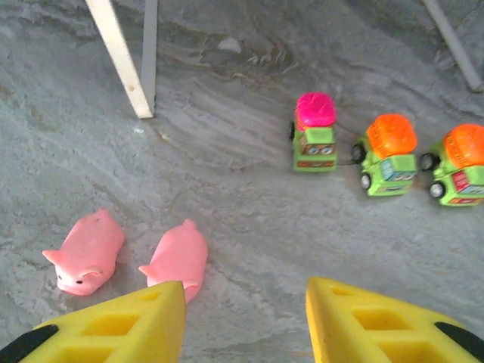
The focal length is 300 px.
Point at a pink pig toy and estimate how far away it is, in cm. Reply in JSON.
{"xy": [85, 261], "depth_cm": 15.9}
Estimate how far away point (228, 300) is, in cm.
17.6
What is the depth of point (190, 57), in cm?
25.9
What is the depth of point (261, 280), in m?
0.18
